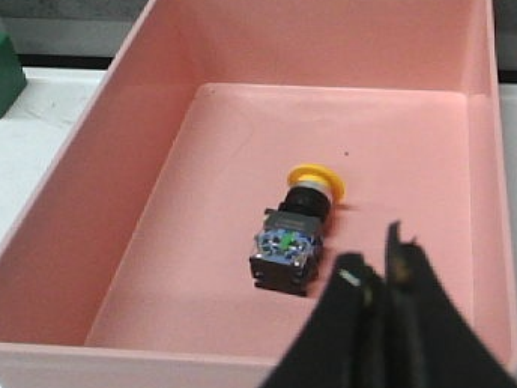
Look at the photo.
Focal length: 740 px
State the lateral offset of the yellow cap with respect to the gripper tips. Answer in cm. Positive means right.
-4.7
teleop check: sideways distance from claw to the pink bin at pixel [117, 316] in cm? Use signs: + is right.
-15.0
Moving forward 20 centimeters along where it's aimed, does the hand stay short of the pink bin?
yes
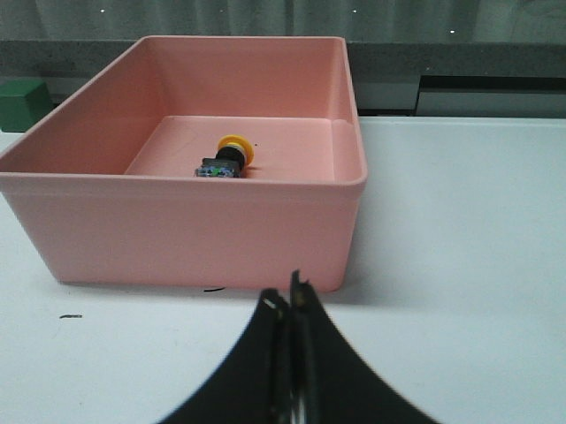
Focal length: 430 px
State the lateral offset of the yellow cap with respect to the gripper tips. Answer in cm. Use signs: + is right.
-5.0
teleop check: sideways distance from claw to the pink bin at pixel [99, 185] in cm? Use signs: + is right.
-11.4
Moving forward 20 centimeters along where it's aimed, does the hand stay short of the yellow cap?
yes
